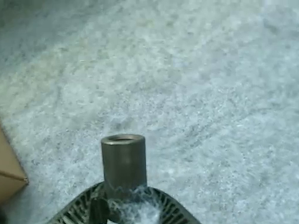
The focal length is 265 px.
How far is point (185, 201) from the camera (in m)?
0.167
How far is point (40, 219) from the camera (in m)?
0.193
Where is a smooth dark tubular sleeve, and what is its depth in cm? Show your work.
Pixel: (122, 159)
Edges: (122, 135), (126, 203)
Size in the image = √((126 - 122)² + (203 - 135)²) = 68 px
Actual size ≈ 2.7 cm
Depth = focal length × actual size / size in the image = 265 × 2.7 / 68 = 10.5 cm
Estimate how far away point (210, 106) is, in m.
0.181
